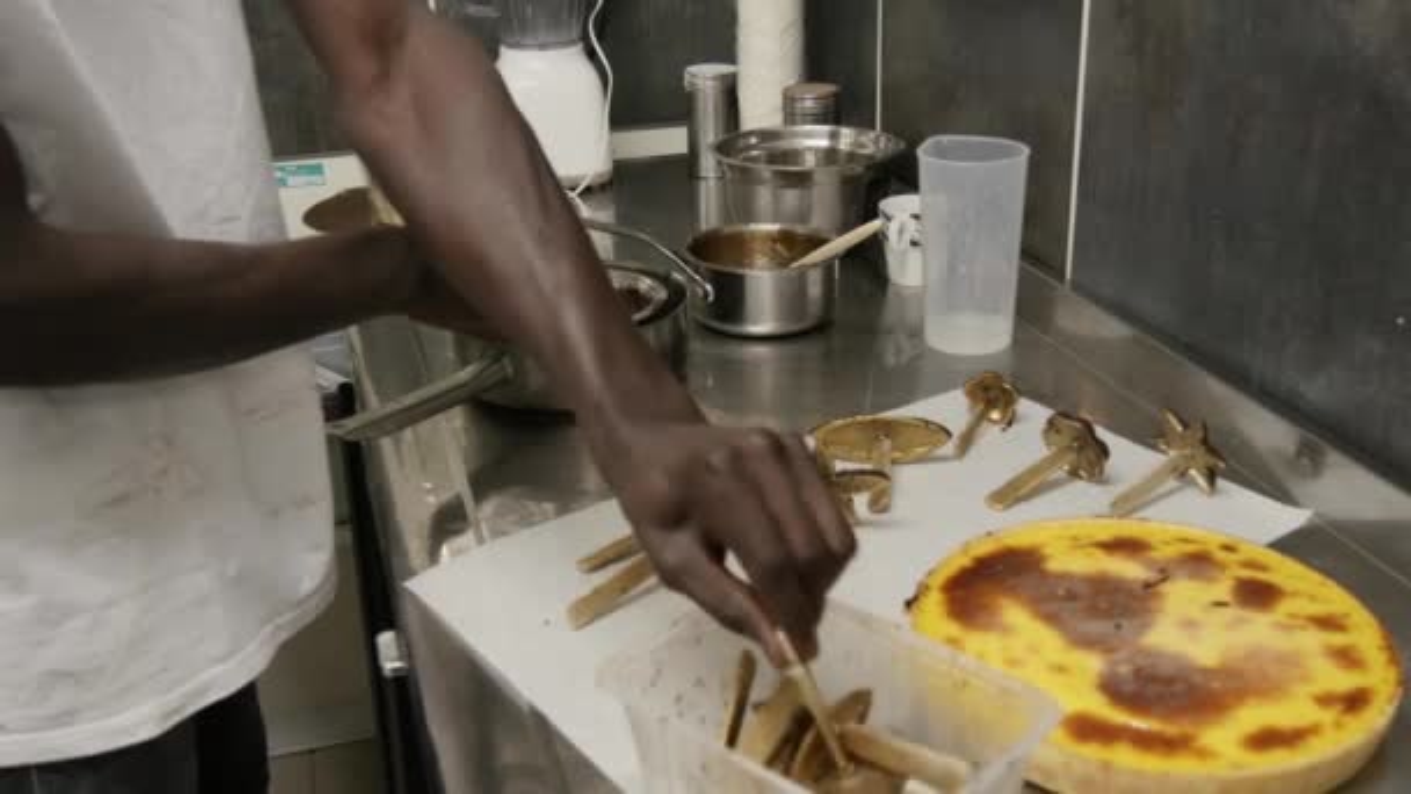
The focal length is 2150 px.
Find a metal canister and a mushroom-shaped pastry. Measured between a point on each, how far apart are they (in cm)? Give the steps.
Metal canister: at (711, 114), depth ≈ 254.0 cm
Mushroom-shaped pastry: at (876, 428), depth ≈ 187.2 cm
Difference across the image ≈ 38.8 cm
Depth difference = 254.0 - 187.2 = 66.8 cm
Total distance = √(difference across the image² + depth difference²) = √(38.8² + 66.8²) = 77.3 cm
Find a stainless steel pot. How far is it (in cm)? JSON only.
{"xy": [804, 175], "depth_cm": 221.1}
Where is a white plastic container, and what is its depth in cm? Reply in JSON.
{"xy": [971, 240], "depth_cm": 201.4}
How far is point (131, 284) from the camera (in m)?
1.453
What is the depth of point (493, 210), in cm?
149.4
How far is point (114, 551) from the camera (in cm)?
156.8
